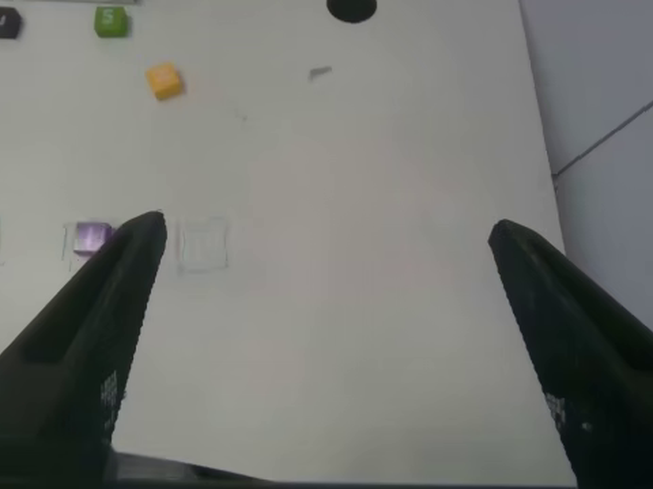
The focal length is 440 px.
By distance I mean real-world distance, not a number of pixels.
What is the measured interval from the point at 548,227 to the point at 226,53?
388 millimetres

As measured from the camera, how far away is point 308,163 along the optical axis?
45.7cm

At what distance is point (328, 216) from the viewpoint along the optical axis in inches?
17.43

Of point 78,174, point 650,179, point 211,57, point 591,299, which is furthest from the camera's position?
point 211,57

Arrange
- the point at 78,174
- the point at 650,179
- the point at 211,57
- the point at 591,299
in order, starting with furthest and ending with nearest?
the point at 211,57 > the point at 78,174 > the point at 650,179 > the point at 591,299

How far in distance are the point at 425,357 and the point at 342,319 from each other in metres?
0.083

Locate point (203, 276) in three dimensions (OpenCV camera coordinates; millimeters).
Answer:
(-118, 31, 415)

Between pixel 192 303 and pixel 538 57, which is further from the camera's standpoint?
pixel 538 57

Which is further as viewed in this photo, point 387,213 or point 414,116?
point 414,116

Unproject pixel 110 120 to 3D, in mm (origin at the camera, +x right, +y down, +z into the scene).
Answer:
(-228, -132, 451)

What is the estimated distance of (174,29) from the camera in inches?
19.19

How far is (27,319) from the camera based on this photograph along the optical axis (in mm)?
388

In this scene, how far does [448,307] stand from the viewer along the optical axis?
1.401 feet

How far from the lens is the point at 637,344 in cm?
8.9

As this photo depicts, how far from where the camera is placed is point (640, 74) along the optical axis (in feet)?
1.273

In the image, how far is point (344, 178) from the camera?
1.495ft

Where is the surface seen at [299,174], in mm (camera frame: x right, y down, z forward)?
(-28, -72, 453)

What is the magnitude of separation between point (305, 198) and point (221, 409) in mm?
215

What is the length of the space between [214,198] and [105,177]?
11.4 cm

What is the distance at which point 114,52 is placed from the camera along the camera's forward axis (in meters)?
0.473

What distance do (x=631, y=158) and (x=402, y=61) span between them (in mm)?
244

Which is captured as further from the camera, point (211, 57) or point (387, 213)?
point (211, 57)

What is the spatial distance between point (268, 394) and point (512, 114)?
0.387 m
